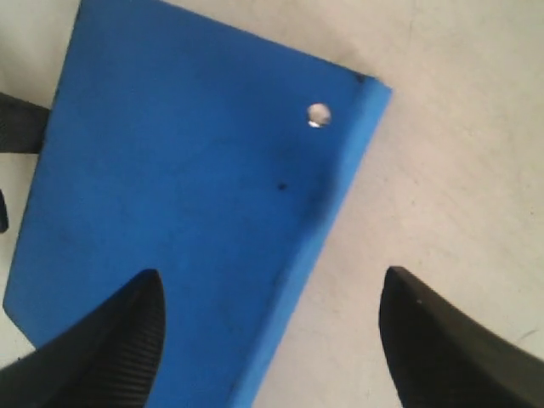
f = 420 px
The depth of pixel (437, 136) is 0.14 meters.
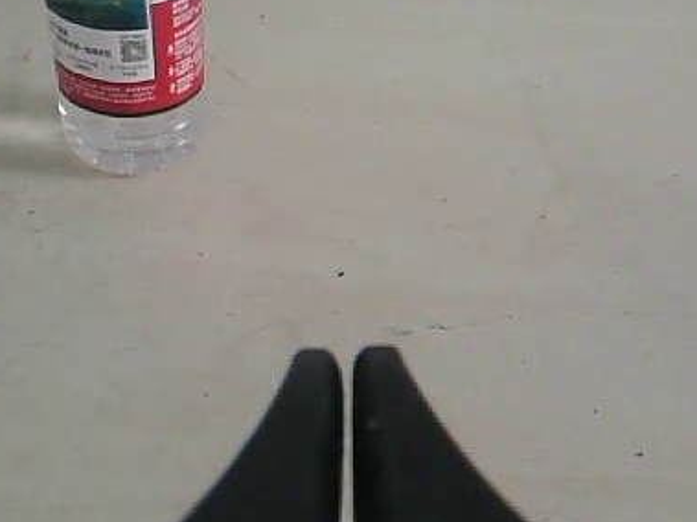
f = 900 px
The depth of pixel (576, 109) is 0.48 meters.
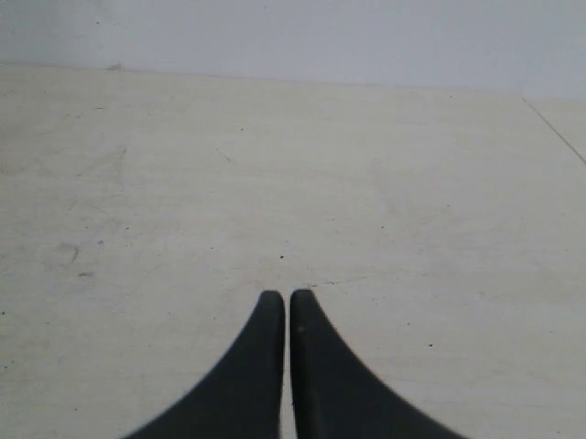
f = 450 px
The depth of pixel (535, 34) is 0.62 meters.
